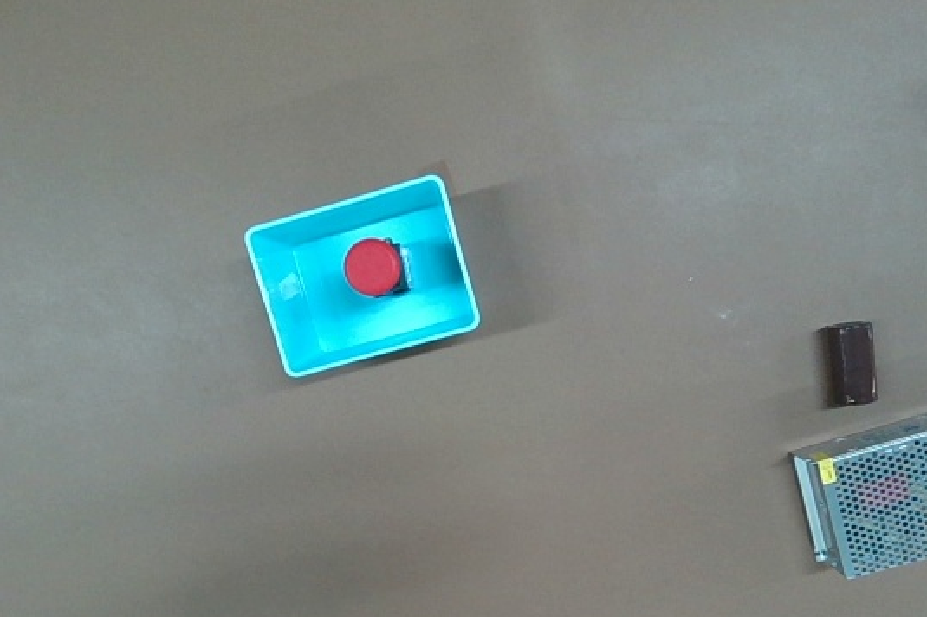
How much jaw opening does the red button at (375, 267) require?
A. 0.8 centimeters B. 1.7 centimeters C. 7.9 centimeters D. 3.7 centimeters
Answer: D
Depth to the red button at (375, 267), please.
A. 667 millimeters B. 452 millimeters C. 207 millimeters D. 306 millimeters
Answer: B
